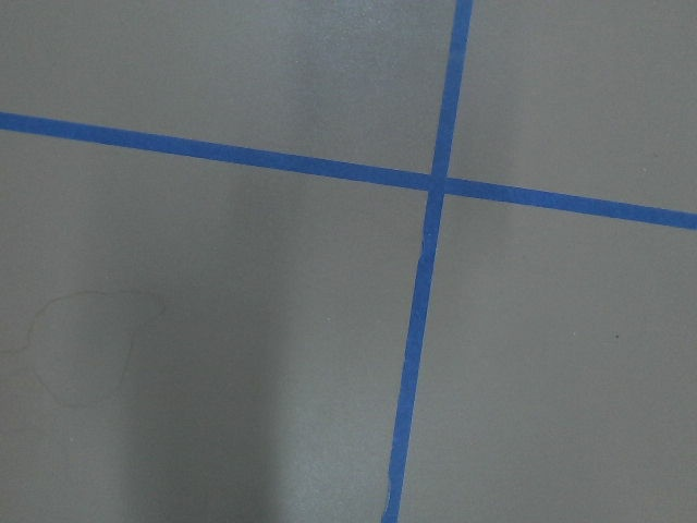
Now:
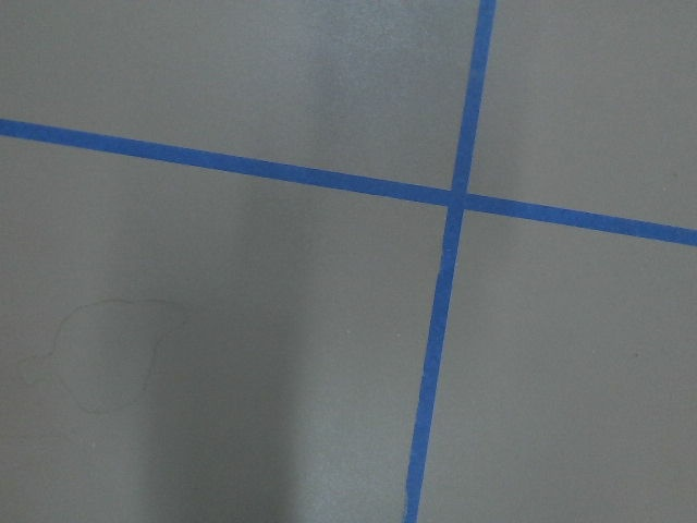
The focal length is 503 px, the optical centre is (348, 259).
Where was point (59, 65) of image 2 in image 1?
out of view
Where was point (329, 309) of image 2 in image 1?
[309, 296]
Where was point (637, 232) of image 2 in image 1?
[618, 215]
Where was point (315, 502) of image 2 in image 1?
[298, 490]
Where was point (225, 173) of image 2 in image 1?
[202, 159]
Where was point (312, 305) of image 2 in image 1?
[292, 292]
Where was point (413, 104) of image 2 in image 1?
[392, 87]
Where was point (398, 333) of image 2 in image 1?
[379, 320]
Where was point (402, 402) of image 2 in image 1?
[384, 388]
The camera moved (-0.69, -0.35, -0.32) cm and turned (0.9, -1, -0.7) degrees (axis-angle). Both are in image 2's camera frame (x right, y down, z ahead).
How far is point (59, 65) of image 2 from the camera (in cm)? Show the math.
Match in image 1: out of view, so can't triangulate
Depth: about 30.7 cm
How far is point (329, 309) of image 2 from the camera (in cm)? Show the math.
Match in image 1: (309, 296)
Lens distortion: small
Without the rotation = (309, 296) rotated by (-0.9, 1, 0.7) degrees = (317, 303)
Parallax in x = 317 - 329 = -12 px
Pixels from centre = 317 - 348 = -31 px
Depth = (focal length * move right - pixels from centre * move ahead) / parallax = (503 * (-0.69) - (-31) * (-0.32)) / (-12) = (-347.07 - 9.92) / (-12) = -356.99 / (-12) = 29.7 cm
